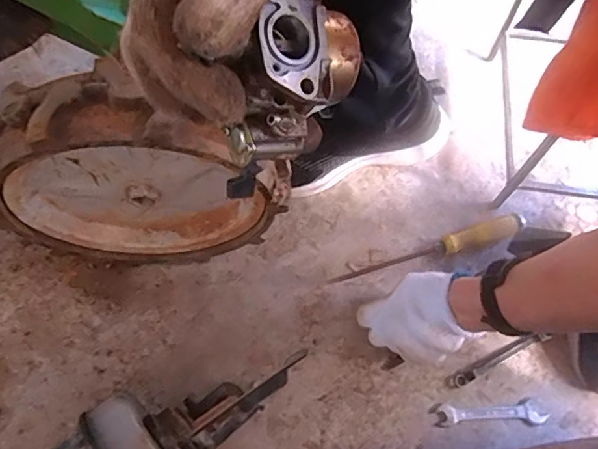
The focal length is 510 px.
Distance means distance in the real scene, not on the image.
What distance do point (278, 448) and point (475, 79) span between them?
24.64 inches

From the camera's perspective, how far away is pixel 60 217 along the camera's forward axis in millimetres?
575

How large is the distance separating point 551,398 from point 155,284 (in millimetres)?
514

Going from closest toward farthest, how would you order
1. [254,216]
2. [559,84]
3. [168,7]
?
1. [168,7]
2. [559,84]
3. [254,216]

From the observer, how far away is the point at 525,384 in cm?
61.6

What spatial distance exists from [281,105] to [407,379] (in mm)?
468

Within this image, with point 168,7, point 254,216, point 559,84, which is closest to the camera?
point 168,7

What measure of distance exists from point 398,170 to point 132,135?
0.425 metres

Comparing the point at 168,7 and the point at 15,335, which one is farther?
the point at 15,335

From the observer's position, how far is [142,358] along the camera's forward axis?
0.630 m

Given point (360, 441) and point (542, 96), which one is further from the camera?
point (360, 441)

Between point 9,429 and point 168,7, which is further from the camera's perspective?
point 9,429

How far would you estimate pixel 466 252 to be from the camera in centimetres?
67.9

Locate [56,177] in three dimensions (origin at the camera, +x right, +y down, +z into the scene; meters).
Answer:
(-0.245, -0.048, 0.512)

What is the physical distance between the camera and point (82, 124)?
1.331ft

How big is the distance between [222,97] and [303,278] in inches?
18.85

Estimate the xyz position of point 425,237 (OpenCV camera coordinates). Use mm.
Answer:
(172, 18, 691)

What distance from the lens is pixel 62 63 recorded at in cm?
81.9

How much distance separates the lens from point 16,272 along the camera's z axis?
0.669 m

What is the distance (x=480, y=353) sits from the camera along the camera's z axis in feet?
2.066

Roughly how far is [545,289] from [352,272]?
30.3 cm

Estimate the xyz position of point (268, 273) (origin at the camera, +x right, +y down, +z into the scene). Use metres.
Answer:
(-0.041, 0.065, 0.672)

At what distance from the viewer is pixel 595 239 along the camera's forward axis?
0.381 m
